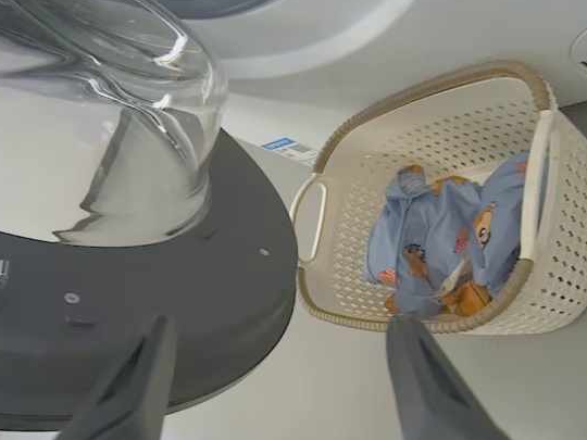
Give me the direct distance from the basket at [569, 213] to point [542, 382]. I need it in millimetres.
167
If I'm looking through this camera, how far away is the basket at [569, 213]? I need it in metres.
0.389
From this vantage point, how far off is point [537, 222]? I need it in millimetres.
362
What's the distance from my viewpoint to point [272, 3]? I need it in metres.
0.460
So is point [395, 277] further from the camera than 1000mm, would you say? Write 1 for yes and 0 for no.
0
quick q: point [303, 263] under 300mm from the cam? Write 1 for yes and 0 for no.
0
